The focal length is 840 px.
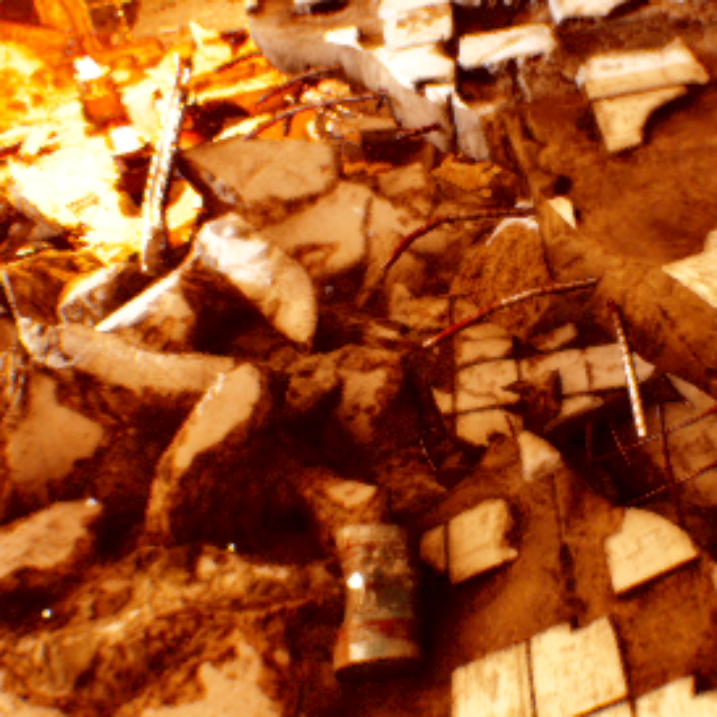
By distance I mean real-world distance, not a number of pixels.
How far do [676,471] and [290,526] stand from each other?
2.97 m

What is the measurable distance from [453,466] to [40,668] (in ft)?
10.2

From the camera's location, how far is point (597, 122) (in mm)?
3425

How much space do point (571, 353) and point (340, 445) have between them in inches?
81.0

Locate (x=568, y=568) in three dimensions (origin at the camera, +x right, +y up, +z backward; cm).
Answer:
(128, -125, -491)

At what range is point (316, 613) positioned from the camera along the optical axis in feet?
18.6

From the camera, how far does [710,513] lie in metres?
5.94

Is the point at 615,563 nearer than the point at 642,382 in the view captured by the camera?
Yes

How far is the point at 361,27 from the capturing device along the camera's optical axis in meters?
5.26

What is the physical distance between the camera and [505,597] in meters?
5.07

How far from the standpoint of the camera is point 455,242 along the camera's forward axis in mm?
9028

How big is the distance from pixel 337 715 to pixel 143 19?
17.1 meters

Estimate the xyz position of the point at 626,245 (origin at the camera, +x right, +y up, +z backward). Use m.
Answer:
(0.95, 0.40, -2.83)

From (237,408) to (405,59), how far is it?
2.76 metres

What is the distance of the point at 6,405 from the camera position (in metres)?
6.82

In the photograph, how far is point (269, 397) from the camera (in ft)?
20.1

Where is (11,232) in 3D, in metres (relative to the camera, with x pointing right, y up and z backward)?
(-4.25, 1.60, -11.31)

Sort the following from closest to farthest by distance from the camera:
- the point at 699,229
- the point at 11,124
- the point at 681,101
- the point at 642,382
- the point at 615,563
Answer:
the point at 699,229 < the point at 681,101 < the point at 615,563 < the point at 642,382 < the point at 11,124

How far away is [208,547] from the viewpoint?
6.12 m

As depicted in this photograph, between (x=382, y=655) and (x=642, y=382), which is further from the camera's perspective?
(x=642, y=382)

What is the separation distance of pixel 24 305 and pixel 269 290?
11.8 feet

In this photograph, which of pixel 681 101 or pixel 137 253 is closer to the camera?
pixel 681 101

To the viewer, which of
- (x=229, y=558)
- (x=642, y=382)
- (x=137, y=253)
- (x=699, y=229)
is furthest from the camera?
(x=137, y=253)
